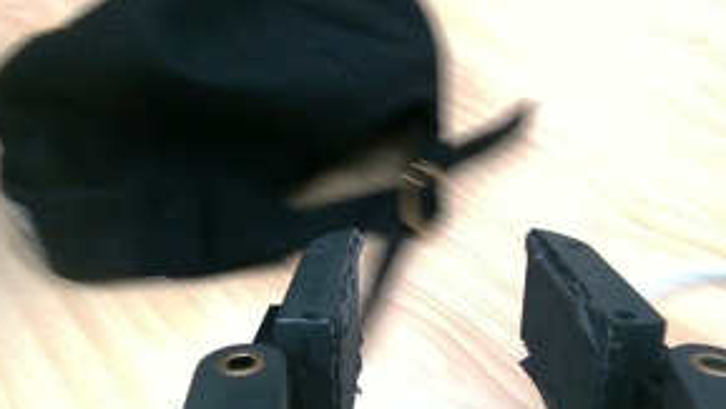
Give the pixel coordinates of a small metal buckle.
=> [418, 189]
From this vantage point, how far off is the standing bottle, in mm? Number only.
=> No standing bottle in this image
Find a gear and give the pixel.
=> Not visible
